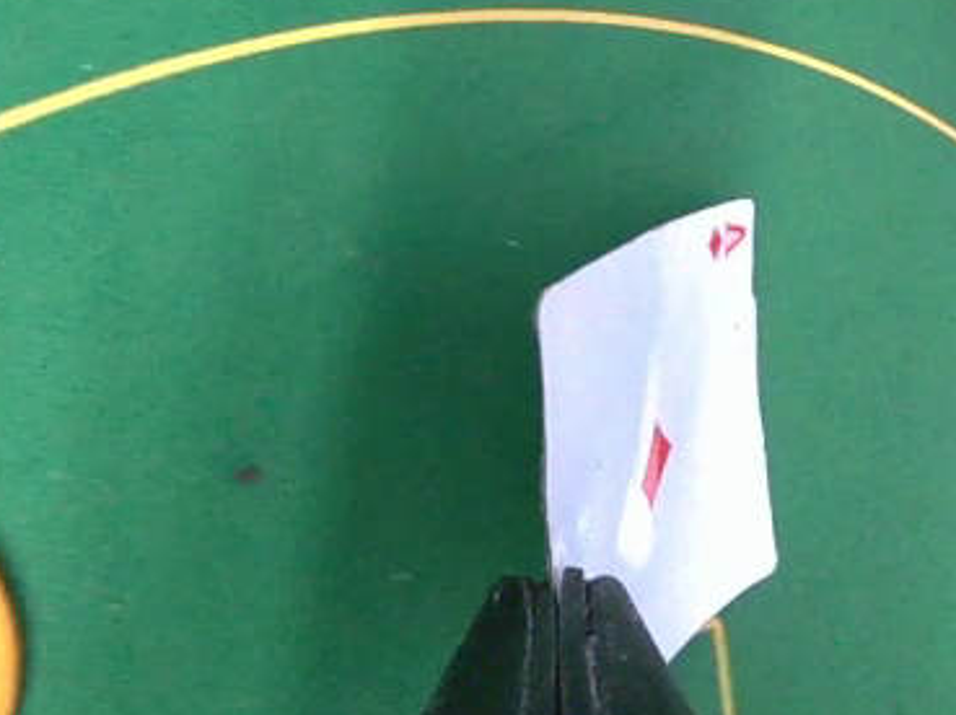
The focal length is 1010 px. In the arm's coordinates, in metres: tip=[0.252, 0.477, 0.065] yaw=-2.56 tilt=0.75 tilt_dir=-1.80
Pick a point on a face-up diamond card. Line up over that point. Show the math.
Face-up diamond card: at (656, 467)
Where the gripper would land: (370, 552)
Error right in the image ~ 0.035 m
Error up in the image ~ 0.011 m
Image right, in the arm's axes = (cos(yaw), sin(yaw)) = (cos(-2.56), sin(-2.56)) = (-0.836, -0.549)
Image up, in the arm's axes = (-sin(yaw), cos(yaw)) = (0.549, -0.836)
Move = error right * image right + error up * image up = 0.035 * (-0.836, -0.549) + 0.011 * (0.549, -0.836) = (-0.023, -0.028) m
New position = tip + move = (0.252, 0.477) + (-0.023, -0.028) = (0.229, 0.449) m
Length of the move = sqrt((-0.023)**2 + (-0.028)**2) = 0.036 m
Already lined up (within 0.02 m)? 0.036 >= 0.02, so no
